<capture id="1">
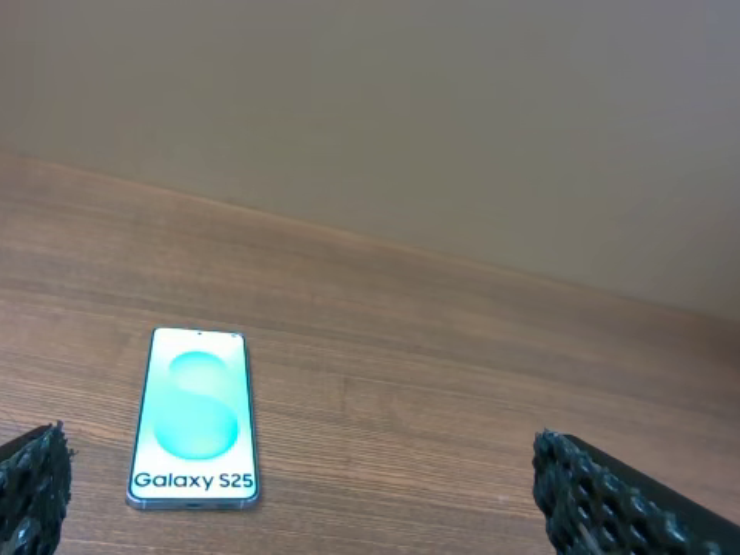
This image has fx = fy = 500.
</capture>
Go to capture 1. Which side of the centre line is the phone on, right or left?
left
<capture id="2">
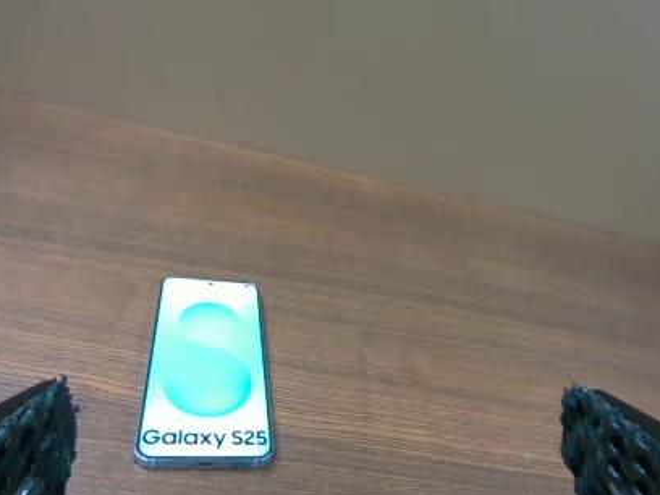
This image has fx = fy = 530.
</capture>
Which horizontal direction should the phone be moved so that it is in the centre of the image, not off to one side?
right
